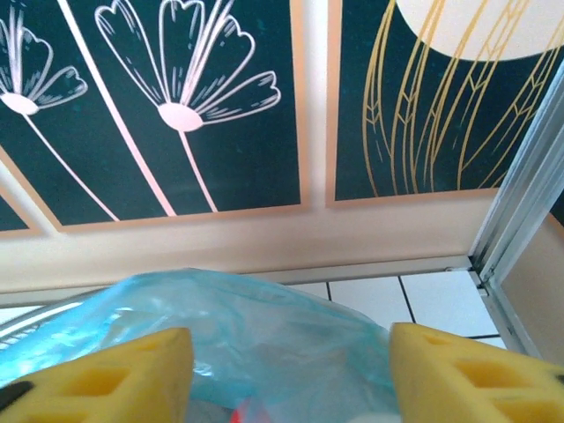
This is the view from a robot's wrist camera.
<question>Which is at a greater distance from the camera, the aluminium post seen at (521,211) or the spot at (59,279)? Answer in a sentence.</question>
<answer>Between the aluminium post seen at (521,211) and the spot at (59,279), the object deeper in the scene is the spot at (59,279).</answer>
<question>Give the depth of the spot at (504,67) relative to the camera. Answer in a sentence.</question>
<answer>The spot at (504,67) is at a depth of 32.5 centimetres.</answer>
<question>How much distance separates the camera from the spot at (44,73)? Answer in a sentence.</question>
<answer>Along the camera's viewing axis, the spot at (44,73) is 30.9 centimetres out.</answer>
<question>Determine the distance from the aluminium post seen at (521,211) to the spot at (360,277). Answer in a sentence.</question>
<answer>A straight line from the aluminium post seen at (521,211) to the spot at (360,277) would be 21.6 centimetres long.</answer>
